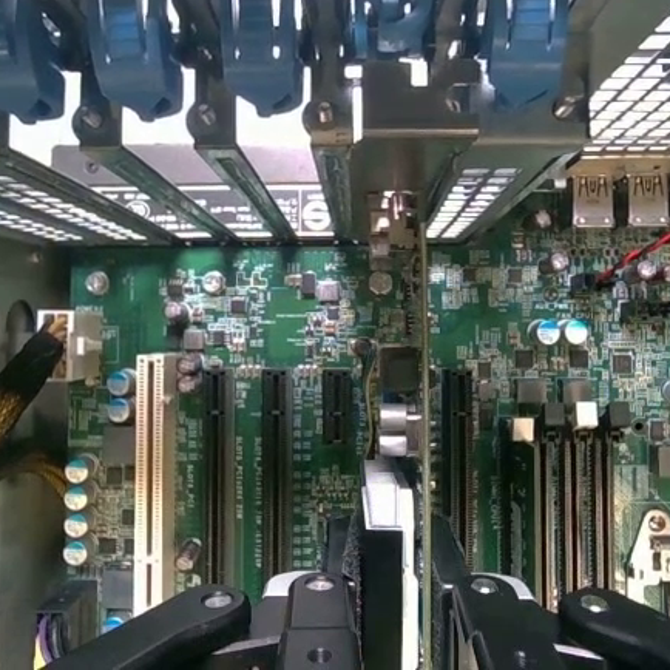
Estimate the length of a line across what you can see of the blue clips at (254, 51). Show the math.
Physical span ≈ 1.1 cm
Edge pixels: (223, 54), (295, 48)
Span in pixels = √((295 − 223)² + (54 − 48)²) = 72 px
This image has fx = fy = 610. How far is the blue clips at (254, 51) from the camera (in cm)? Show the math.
Distance = focal length × physical span ÷ span in pixels = 610 × 1.1 ÷ 72 = 9.3 cm
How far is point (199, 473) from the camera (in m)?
0.211
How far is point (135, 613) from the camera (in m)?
0.198
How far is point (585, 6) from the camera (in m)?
0.094
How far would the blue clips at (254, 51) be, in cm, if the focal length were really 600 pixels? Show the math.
Distance = focal length × physical span ÷ span in pixels = 600 × 1.1 ÷ 72 = 9.2 cm
